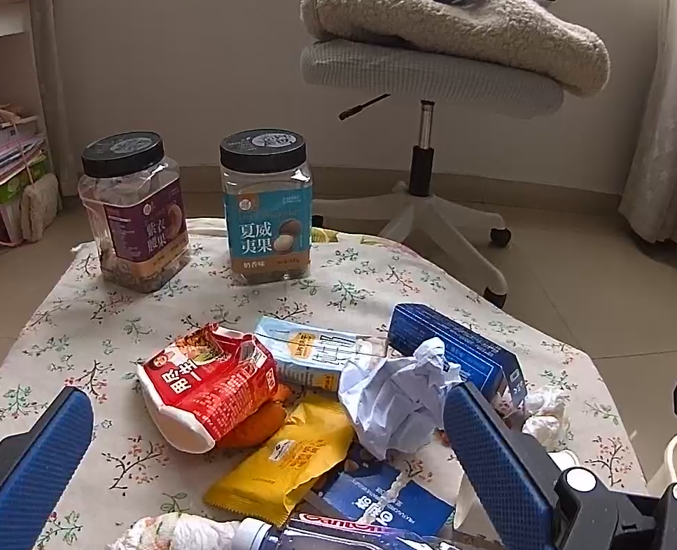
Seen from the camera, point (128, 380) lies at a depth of 35 centimetres.
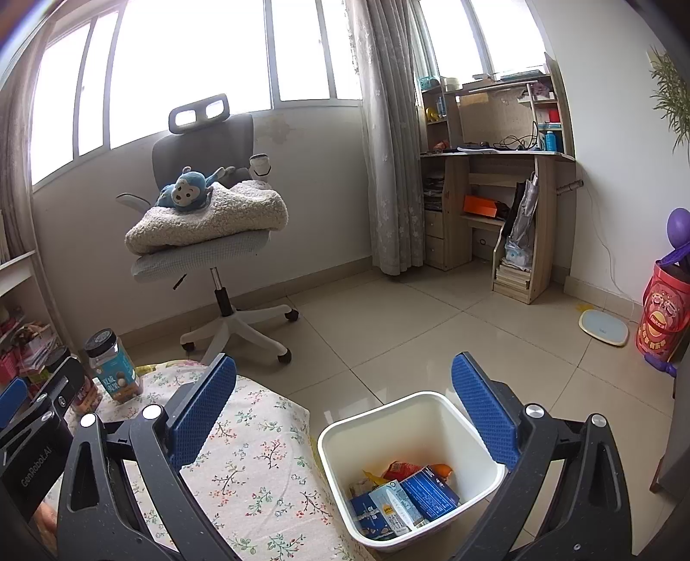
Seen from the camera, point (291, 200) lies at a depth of 140 centimetres.
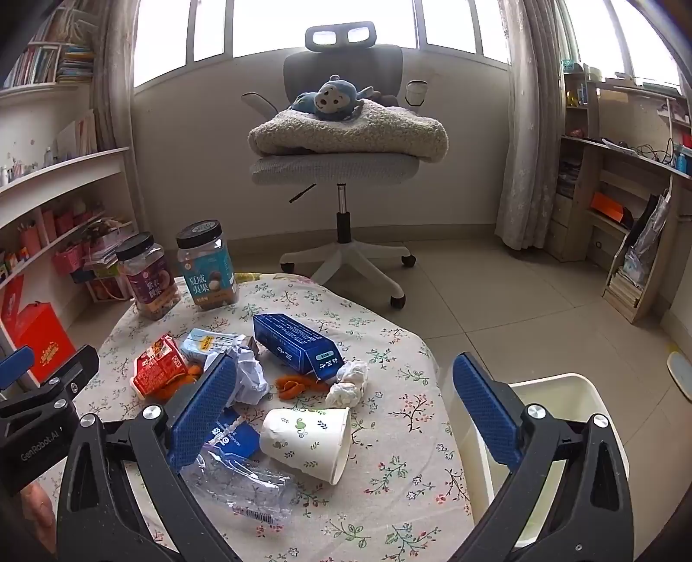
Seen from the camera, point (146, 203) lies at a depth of 113 centimetres.
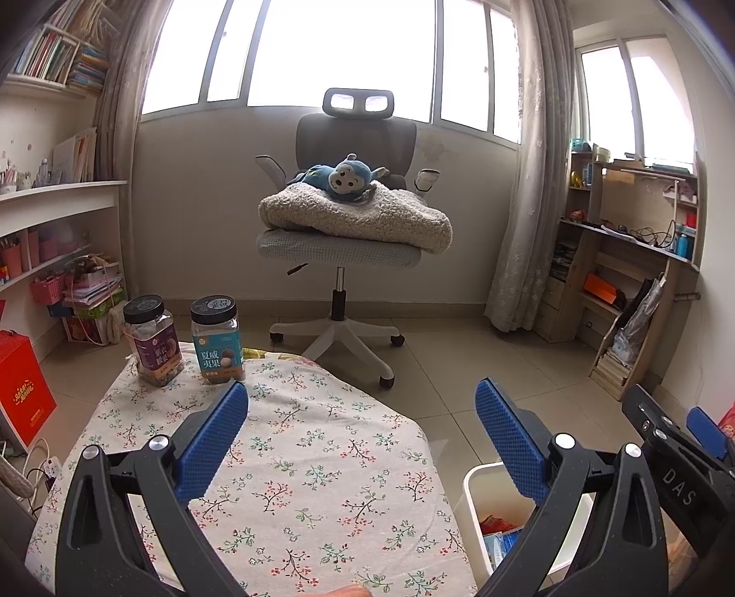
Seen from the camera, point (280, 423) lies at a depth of 45 centimetres.
